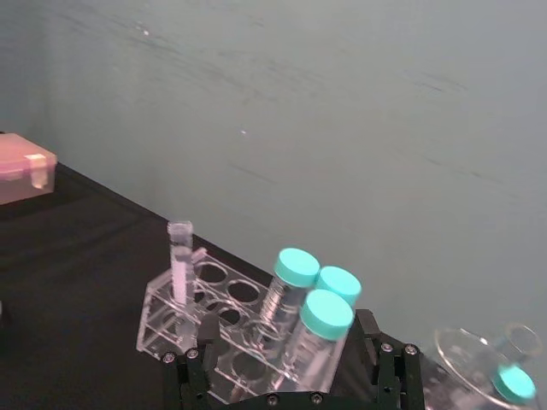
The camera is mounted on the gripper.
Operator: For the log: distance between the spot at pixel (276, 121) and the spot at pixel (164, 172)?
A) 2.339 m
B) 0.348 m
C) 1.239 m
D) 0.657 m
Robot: B
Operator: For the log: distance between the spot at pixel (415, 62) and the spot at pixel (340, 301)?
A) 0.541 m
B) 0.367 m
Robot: A
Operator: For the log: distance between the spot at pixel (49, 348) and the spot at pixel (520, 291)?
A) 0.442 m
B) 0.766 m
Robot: B
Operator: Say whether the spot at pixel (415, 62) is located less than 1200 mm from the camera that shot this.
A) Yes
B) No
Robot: A
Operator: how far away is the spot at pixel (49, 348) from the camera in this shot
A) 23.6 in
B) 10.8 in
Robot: B
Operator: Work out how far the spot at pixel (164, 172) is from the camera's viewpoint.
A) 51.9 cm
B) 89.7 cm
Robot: B
